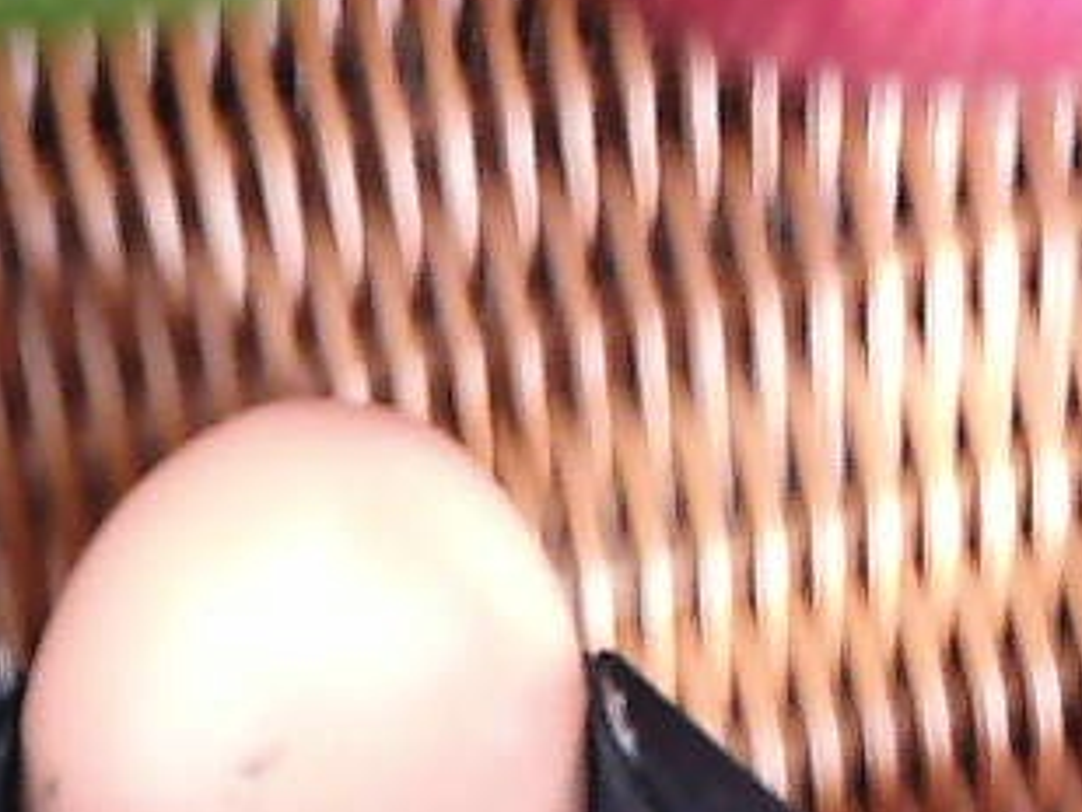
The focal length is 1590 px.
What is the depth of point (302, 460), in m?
0.11
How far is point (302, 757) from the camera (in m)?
0.10
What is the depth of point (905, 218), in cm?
13.9
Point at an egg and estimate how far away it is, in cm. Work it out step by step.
Pixel: (306, 705)
Opposite edges: (22, 789), (583, 789)
Size in pixels = 583 - 22 = 561 px
Actual size ≈ 3.7 cm
Distance from the camera = focal length · actual size / size in pixels = 1590 · 3.7 / 561 = 10.5 cm
